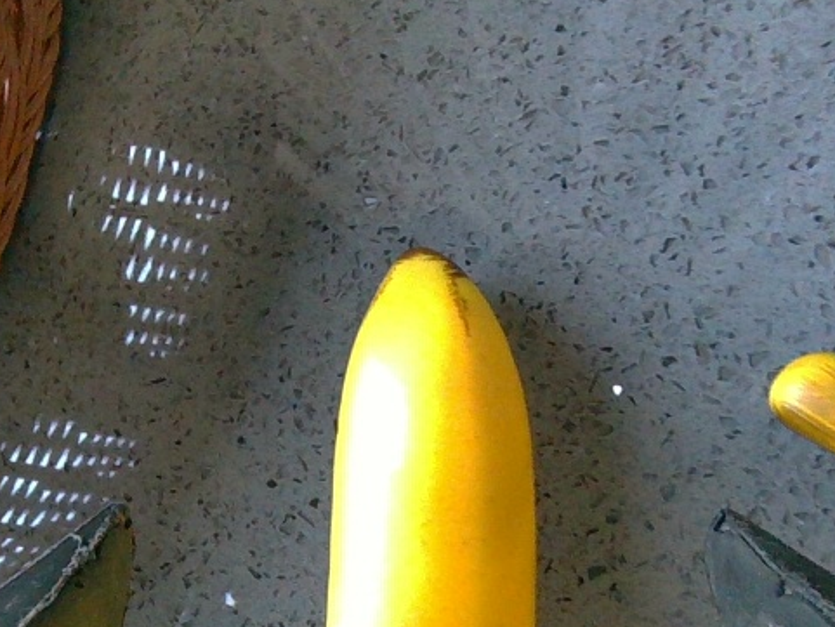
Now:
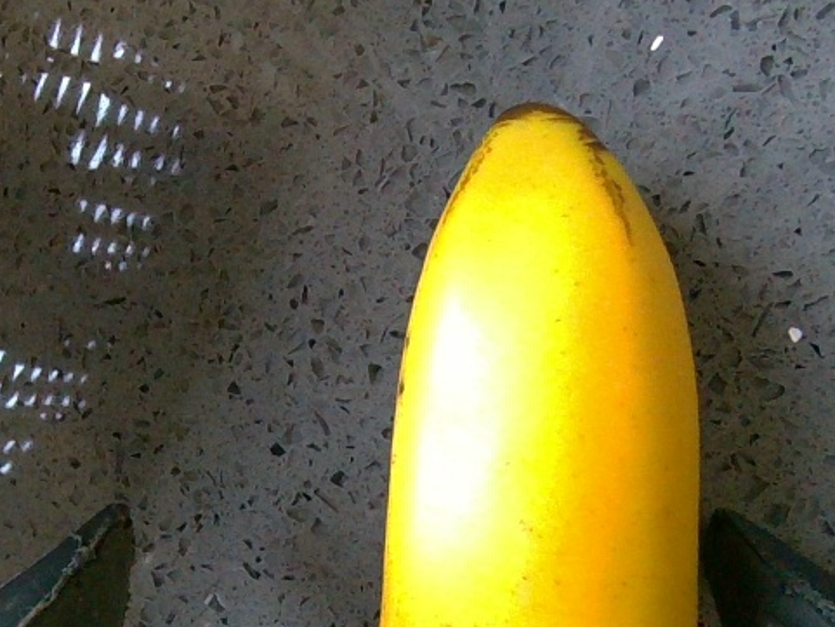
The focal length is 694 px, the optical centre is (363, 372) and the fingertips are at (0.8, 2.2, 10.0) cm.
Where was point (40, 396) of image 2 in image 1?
[99, 457]
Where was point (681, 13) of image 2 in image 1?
[529, 178]
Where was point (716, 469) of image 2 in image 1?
[571, 486]
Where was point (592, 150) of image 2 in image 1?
[451, 277]
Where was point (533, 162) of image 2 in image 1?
[414, 286]
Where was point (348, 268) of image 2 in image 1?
[318, 353]
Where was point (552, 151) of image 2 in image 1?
[426, 279]
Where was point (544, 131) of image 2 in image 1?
[422, 266]
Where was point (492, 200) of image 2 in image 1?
[389, 310]
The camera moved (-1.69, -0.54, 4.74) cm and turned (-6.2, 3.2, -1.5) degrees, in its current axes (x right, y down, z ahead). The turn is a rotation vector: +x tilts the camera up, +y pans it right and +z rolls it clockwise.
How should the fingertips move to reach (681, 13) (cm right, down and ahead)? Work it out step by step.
In image 1: (529, 178)
Lens distortion: small
With the camera's turn undone = (529, 178) rotated by (6.2, -3.2, 1.5) degrees = (500, 101)
Parallax in x = 500 - 681 = -181 px
Pixels from centre = 500 - 363 = 137 px
Depth = (focal length * move right - pixels from centre * move ahead) / parallax = (694 * (-1.69) - 137 * 4.74) / (-181) = (-1172.86 - 649.38) / (-181) = -1822.24 / (-181) = 10.1 cm
Right of the camera = (x - centre x) * depth / focal length = (681 - 363) * 10.1 / 694 = 4.6 cm
Down from the camera = (y - centre y) * depth / focal length = (13 - 372) * 10.1 / 694 = -5.2 cm
Offset = (right, down, depth) - fingertips = (4.6, -5.2, 10.1) - (0.8, 2.2, 10.0) = (3.8, -7.4, 0.1) cm
Is that point where the fingertips would close? no
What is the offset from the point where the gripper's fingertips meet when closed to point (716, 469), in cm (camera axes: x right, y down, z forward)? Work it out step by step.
In image 1: (571, 486)
Lens distortion: small
With the camera's turn undone = (571, 486) rotated by (6.2, -3.2, 1.5) degrees = (525, 414)
Parallax in x = 525 - 716 = -191 px
Pixels from centre = 525 - 363 = 162 px
Depth = (focal length * move right - pixels from centre * move ahead) / parallax = (694 * (-1.69) - 162 * 4.74) / (-191) = (-1172.86 - 767.88) / (-191) = -1940.74 / (-191) = 10.2 cm
Right of the camera = (x - centre x) * depth / focal length = (716 - 363) * 10.2 / 694 = 5.2 cm
Down from the camera = (y - centre y) * depth / focal length = (469 - 372) * 10.2 / 694 = 1.4 cm
Offset = (right, down, depth) - fingertips = (5.2, 1.4, 10.2) - (0.8, 2.2, 10.0) = (4.4, -0.8, 0.2) cm
Is that point where the fingertips would close? maybe
